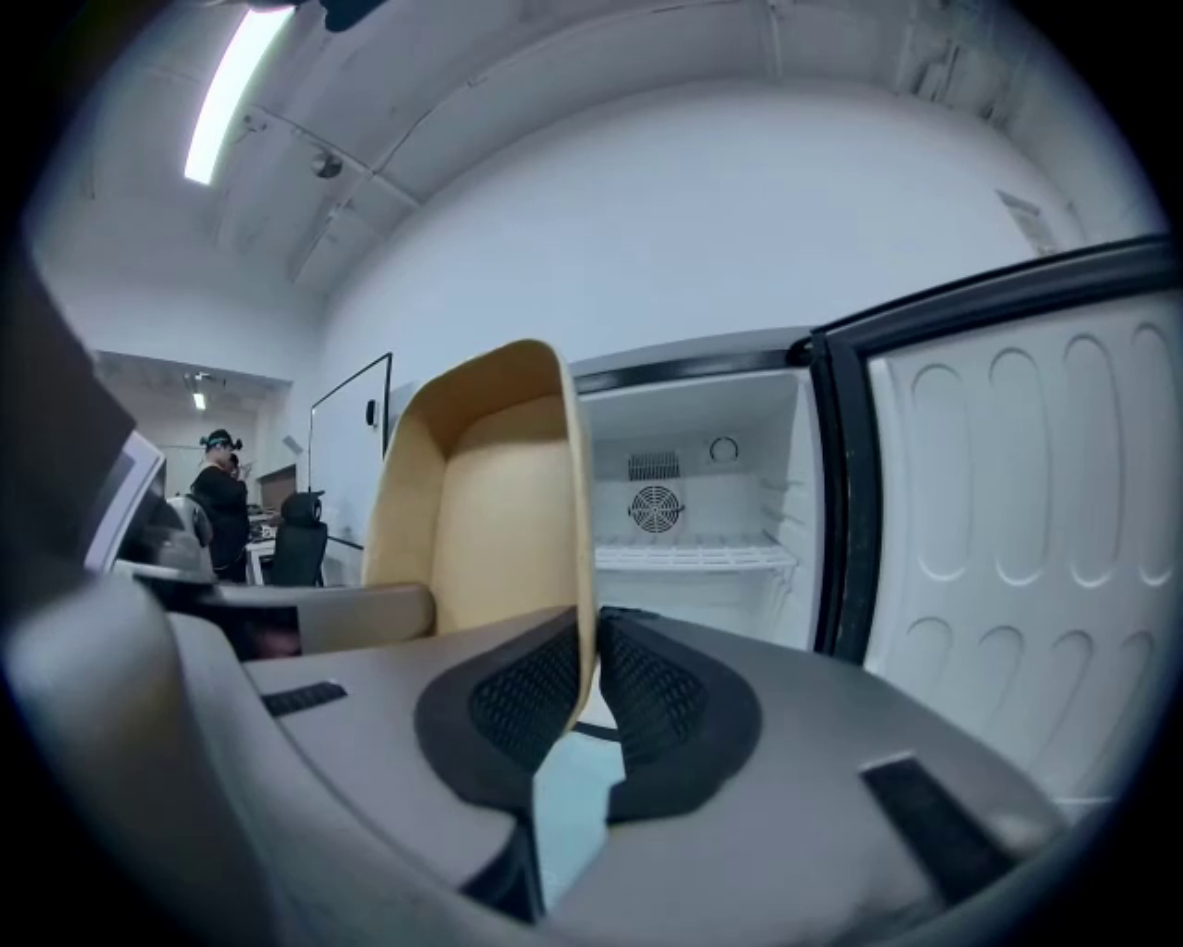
**Tell me the width of the small fan grille in the real world.
1) 13.9 cm
2) 8.5 cm**
2

